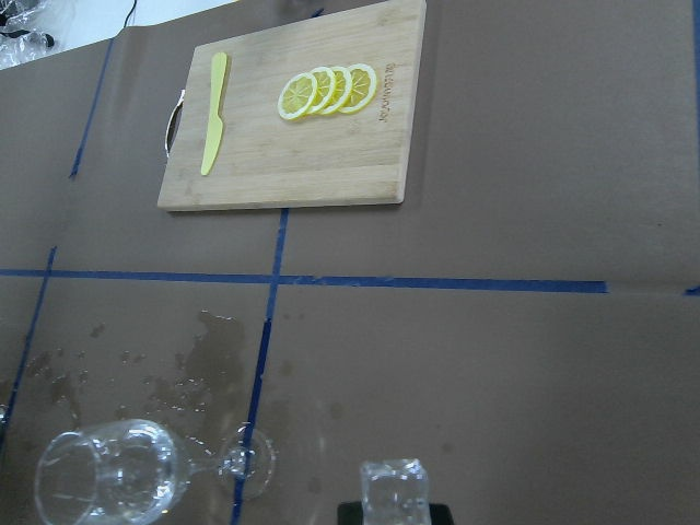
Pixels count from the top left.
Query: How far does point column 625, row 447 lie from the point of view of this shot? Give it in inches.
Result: It's roughly 14.6 inches from the lens.
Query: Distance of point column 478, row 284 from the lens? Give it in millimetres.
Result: 453 millimetres from the camera.
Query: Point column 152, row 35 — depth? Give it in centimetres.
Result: The depth is 78.2 centimetres.
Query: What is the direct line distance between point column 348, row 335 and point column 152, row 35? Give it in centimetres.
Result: 59.5 centimetres or so.
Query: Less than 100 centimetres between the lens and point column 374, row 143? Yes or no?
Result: Yes.
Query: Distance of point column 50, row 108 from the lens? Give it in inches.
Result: Point column 50, row 108 sits about 33.7 inches away.
